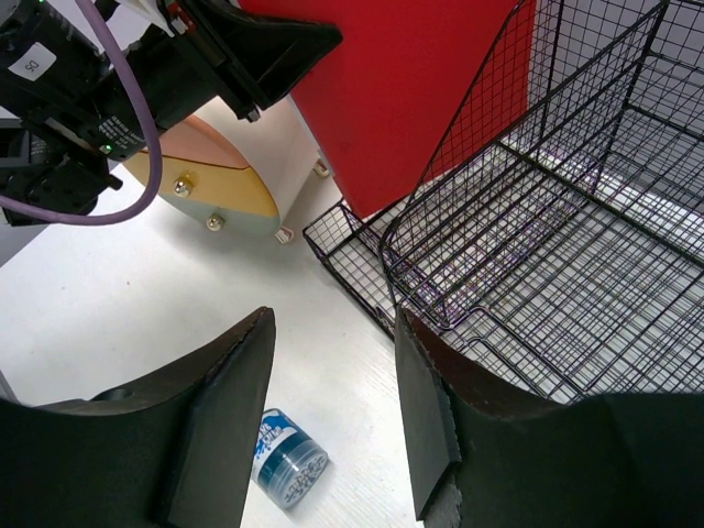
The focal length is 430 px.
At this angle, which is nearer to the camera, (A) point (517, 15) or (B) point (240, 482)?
(B) point (240, 482)

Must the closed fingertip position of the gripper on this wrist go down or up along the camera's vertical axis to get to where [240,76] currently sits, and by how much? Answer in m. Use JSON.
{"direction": "up", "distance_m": 0.158}

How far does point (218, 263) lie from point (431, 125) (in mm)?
357

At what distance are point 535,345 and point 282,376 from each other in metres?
0.285

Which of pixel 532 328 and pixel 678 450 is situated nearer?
pixel 678 450

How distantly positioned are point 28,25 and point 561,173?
1.802 feet

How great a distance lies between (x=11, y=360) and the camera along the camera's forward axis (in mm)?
623

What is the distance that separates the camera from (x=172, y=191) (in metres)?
0.543

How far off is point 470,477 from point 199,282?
594mm

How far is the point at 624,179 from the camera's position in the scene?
52.0 cm

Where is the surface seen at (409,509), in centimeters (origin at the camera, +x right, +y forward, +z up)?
(5.5, 40.8, -22.8)

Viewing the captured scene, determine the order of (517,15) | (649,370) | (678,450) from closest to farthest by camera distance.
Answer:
1. (678,450)
2. (517,15)
3. (649,370)

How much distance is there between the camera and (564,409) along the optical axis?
3.9cm

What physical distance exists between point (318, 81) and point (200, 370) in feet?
1.038

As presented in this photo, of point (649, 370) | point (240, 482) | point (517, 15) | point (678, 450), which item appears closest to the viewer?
point (678, 450)

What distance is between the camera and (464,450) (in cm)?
6.3

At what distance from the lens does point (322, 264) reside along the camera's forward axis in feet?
1.878

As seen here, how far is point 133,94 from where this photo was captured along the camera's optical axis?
0.275m

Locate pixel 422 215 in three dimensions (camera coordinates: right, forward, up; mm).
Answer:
(90, 553, 71)

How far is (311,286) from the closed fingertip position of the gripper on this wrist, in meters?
0.413

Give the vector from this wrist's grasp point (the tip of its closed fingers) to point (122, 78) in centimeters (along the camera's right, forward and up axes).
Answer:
(-13.8, 11.8, 13.7)

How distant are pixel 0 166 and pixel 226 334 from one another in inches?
11.51

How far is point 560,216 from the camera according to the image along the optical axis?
1.719ft

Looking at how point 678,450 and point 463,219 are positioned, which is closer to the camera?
point 678,450

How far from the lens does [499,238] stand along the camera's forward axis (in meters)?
0.528

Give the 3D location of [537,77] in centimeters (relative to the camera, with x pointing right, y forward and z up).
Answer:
(20.5, 47.3, 21.4)

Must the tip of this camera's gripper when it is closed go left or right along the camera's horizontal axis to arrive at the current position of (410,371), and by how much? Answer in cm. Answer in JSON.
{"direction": "right", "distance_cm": 2.2}
